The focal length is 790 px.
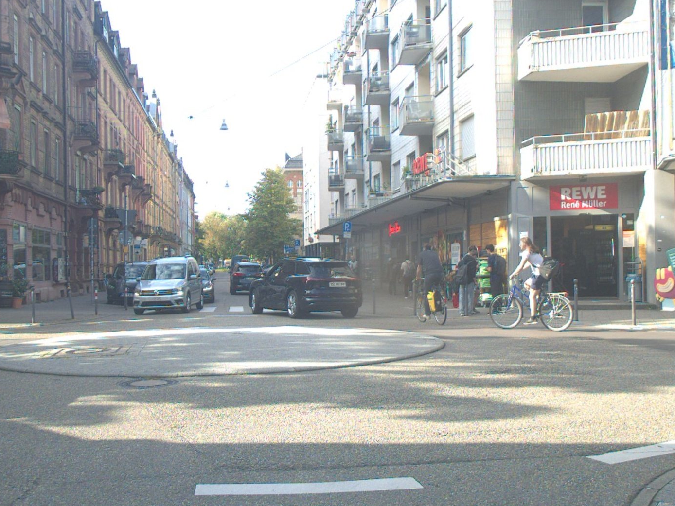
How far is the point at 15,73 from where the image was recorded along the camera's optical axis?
95.8 ft

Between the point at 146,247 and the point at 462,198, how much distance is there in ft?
171

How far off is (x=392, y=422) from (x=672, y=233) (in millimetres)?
15902

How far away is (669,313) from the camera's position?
19082 millimetres

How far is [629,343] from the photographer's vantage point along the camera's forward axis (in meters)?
13.3

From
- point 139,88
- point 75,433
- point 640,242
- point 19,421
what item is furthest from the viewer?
point 139,88

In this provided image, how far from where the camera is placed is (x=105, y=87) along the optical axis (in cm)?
5201

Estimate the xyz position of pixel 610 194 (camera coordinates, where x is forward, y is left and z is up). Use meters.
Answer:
(22.26, -7.57, 1.55)

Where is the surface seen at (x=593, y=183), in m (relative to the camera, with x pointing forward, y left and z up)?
(22.42, -7.14, 1.85)

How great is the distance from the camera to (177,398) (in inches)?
331

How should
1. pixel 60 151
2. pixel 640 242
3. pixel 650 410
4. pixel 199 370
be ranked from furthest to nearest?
1. pixel 60 151
2. pixel 640 242
3. pixel 199 370
4. pixel 650 410

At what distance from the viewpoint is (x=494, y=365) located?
10.7 metres

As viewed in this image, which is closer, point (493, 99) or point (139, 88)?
point (493, 99)

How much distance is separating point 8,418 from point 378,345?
6.55 meters

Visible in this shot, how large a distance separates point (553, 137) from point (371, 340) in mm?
12160

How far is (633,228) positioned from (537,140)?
11.6 ft

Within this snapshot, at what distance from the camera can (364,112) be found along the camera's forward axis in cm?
4480

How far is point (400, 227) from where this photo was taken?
3763 cm

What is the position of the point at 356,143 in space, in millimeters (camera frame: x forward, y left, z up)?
(47976, -1162, 6357)

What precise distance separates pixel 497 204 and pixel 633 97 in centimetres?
474

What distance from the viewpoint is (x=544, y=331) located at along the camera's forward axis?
15688mm

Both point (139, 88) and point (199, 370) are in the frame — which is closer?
point (199, 370)

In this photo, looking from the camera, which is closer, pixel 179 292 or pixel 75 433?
pixel 75 433
